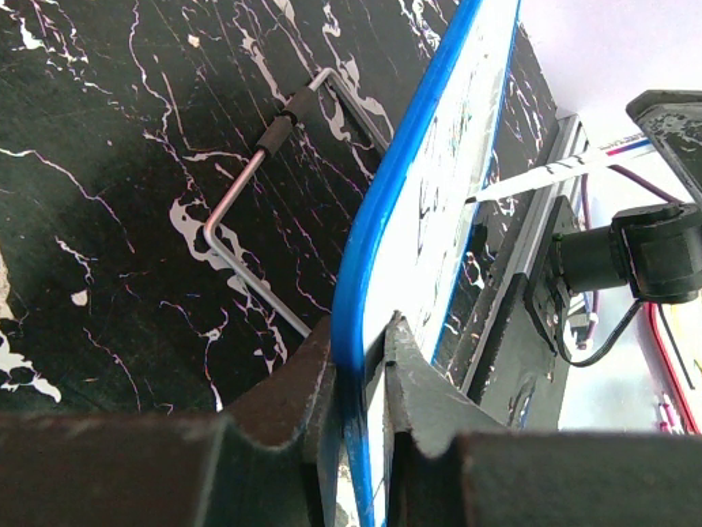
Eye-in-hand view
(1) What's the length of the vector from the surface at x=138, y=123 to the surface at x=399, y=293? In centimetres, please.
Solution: 14.9
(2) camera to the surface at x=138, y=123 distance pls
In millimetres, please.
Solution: 224
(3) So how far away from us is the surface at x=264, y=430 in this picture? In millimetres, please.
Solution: 74
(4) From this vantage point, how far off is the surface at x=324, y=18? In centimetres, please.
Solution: 33.9
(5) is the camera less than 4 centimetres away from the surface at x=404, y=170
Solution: no
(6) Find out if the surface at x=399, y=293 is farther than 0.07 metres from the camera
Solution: yes
